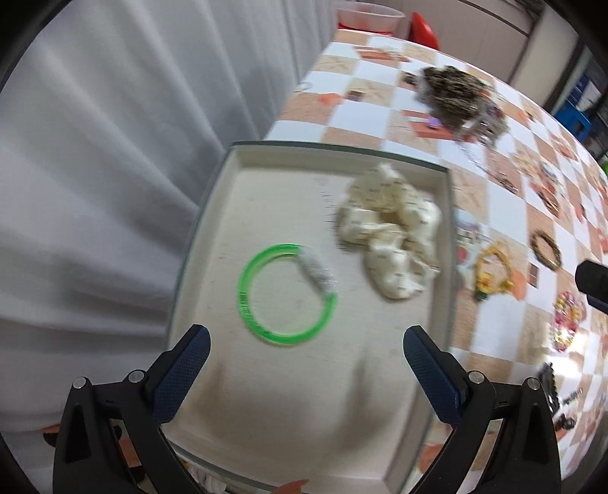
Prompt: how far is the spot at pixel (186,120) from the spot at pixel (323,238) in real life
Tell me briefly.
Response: About 375 mm, straight-line.

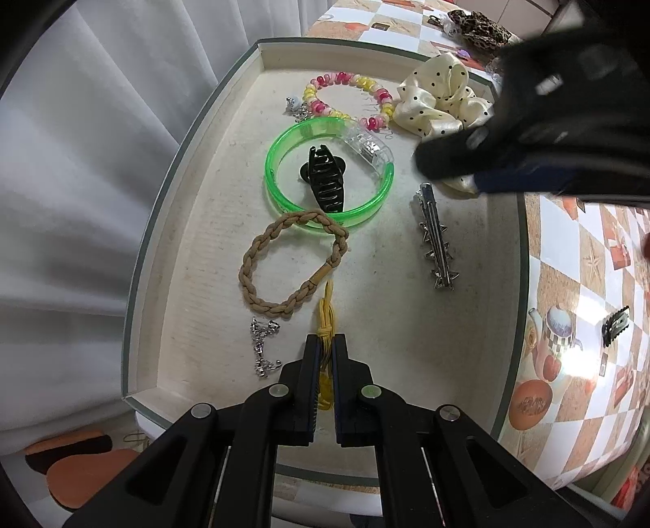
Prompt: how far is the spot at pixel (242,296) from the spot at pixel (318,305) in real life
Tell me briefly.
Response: About 44 mm, straight-line.

